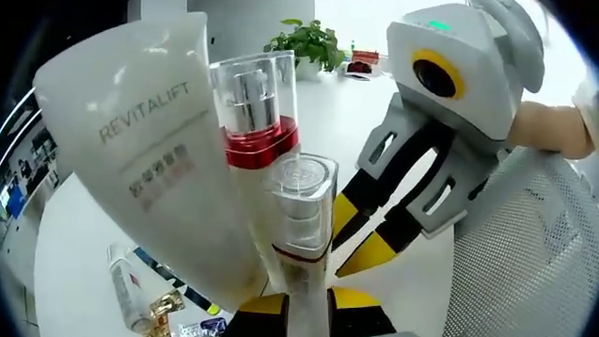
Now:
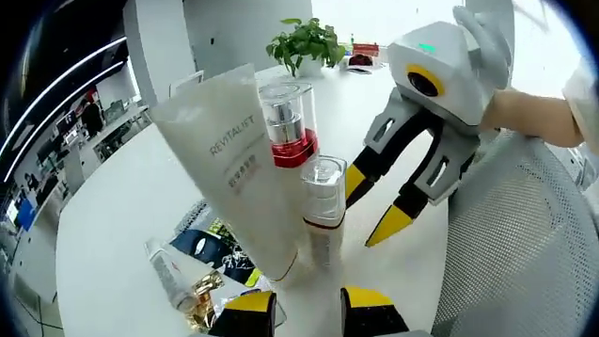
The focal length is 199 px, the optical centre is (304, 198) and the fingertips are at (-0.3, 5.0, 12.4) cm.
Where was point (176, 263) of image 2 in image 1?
[135, 276]
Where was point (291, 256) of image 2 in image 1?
[257, 286]
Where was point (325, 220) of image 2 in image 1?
[302, 250]
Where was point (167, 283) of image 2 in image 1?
[123, 299]
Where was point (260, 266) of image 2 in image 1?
[212, 299]
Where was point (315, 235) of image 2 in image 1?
[289, 266]
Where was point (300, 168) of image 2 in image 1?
[267, 170]
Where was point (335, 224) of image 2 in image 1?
[314, 256]
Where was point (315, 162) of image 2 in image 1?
[291, 162]
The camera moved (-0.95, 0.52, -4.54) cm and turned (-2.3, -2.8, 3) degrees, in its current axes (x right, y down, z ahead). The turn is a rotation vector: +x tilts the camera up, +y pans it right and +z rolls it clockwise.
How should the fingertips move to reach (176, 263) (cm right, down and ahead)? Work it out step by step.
Same point in image 1: (135, 276)
Lens distortion: too large to triangulate
Depth by eye ≈ 21.1 cm
Right of the camera ≈ -16.9 cm
Down from the camera ≈ 8.6 cm
From the fingertips = (right, down, depth) - fingertips = (-16.9, 8.6, 21.1) - (-0.3, 5.0, 12.4) = (-16.6, 3.6, 8.7) cm
Between the fingers? no
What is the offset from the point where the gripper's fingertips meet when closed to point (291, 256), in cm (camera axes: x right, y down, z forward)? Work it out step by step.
Same point in image 1: (257, 286)
Lens distortion: too large to triangulate
Depth by eye ≈ 16.5 cm
Right of the camera ≈ -1.2 cm
Down from the camera ≈ 5.0 cm
From the fingertips = (right, down, depth) - fingertips = (-1.2, 5.0, 16.5) - (-0.3, 5.0, 12.4) = (-0.9, 0.0, 4.1) cm
Between the fingers? no
